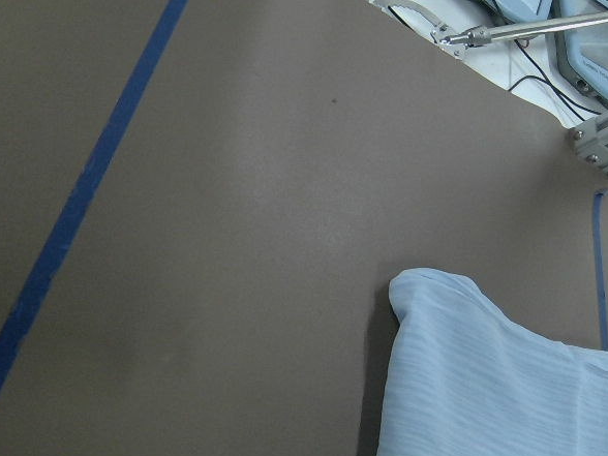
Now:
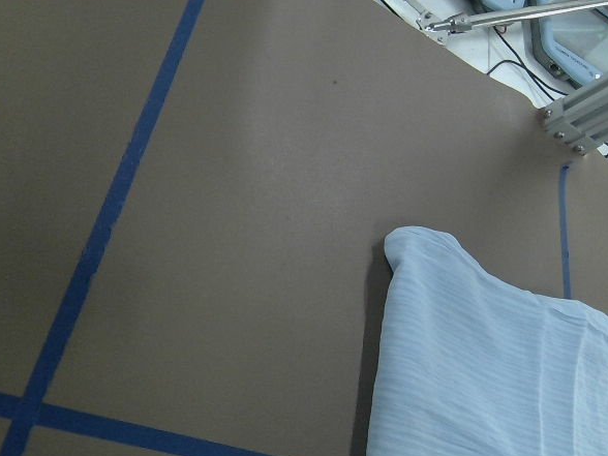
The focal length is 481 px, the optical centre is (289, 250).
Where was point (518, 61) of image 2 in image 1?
[542, 77]
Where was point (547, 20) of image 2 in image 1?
[573, 33]
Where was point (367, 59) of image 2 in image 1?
[372, 75]
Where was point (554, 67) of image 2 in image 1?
[582, 83]
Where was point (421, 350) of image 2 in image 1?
[432, 418]
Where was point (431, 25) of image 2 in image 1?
[447, 38]
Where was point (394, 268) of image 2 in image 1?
[400, 319]
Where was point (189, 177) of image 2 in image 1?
[154, 213]
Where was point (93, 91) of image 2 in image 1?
[41, 113]
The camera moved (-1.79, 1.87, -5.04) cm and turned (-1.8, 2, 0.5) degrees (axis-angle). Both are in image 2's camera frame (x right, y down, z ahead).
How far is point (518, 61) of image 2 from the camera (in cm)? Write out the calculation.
In image 1: (542, 77)
Lens distortion: small
Without the rotation = (542, 77) rotated by (1.8, -2, -0.5) degrees = (522, 61)
Disparity in x = 522 - 518 = 4 px, too small to triangulate
Depth: about 74.5 cm
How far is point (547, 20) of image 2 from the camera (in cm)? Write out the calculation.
In image 1: (573, 33)
Lens distortion: small
Without the rotation = (573, 33) rotated by (1.8, -2, -0.5) degrees = (553, 17)
Disparity in x = 553 - 547 = 6 px, too small to triangulate
Depth: about 77.5 cm
